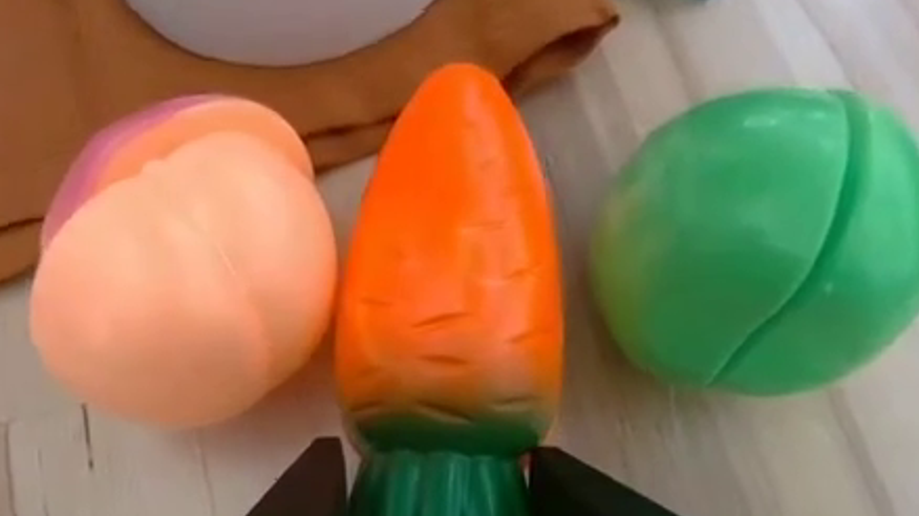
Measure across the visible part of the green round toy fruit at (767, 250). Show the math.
True size ≈ 4.7 cm
Edge pixels: (767, 89), (767, 395)
Size in the image = 395 - 89 = 306 px
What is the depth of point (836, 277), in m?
0.092
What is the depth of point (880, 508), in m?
0.123
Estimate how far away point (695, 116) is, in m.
0.105
